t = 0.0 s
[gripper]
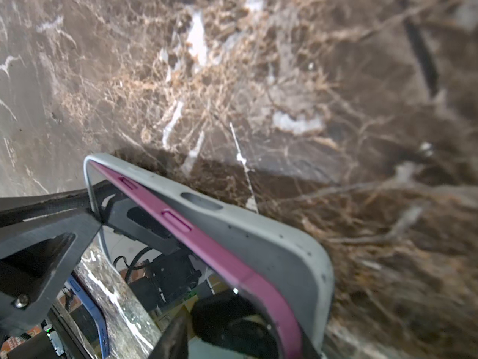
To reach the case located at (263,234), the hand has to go right.
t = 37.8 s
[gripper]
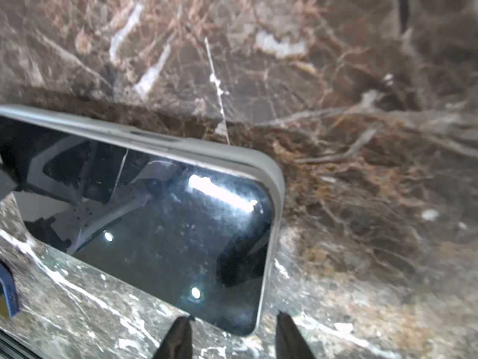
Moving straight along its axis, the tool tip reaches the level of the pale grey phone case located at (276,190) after 1.1 centimetres.
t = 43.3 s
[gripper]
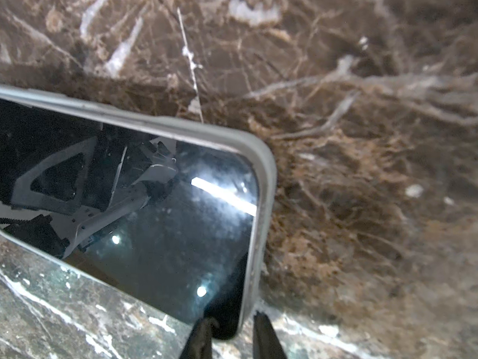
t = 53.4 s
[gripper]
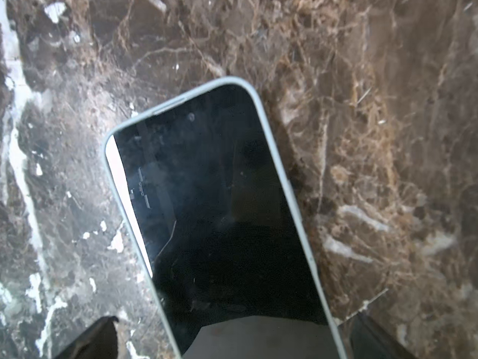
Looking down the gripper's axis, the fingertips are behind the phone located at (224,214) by 3.0 centimetres.
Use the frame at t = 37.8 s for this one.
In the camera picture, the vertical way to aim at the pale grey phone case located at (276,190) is up.
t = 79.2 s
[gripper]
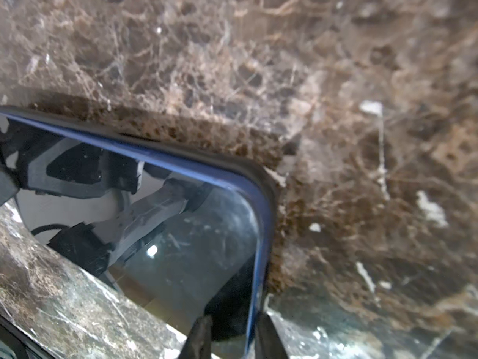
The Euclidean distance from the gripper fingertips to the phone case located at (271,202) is 5.0 centimetres.
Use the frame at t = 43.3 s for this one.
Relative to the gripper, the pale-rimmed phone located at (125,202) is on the left.
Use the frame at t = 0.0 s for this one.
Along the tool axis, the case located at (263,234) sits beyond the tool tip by 0.6 centimetres.
